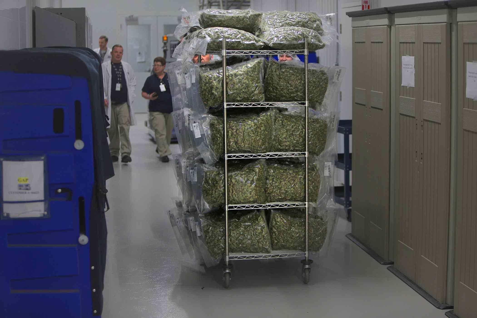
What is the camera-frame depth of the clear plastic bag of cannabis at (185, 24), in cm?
398.6
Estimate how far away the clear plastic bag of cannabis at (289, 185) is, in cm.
379.1
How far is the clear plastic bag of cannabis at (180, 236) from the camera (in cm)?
411.7
